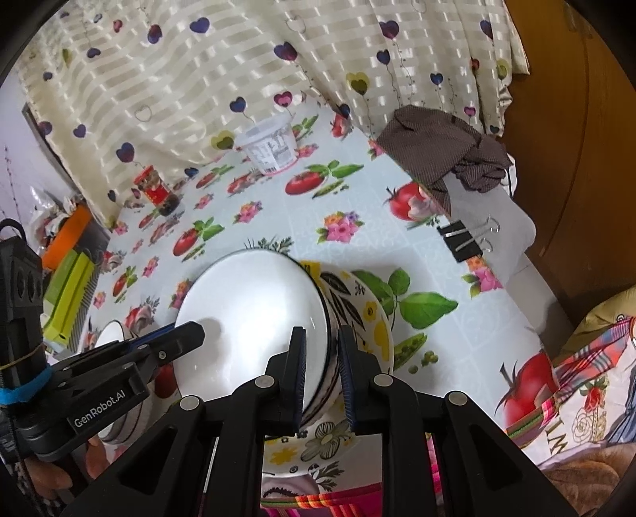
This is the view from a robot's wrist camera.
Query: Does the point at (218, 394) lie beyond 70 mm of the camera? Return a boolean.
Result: true
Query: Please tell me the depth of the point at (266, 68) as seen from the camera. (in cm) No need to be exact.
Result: 47 cm
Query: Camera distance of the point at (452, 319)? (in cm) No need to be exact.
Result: 19 cm
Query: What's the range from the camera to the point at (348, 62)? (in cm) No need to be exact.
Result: 47 cm
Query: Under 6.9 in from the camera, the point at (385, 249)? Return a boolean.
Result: false
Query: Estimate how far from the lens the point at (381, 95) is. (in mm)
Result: 547 mm
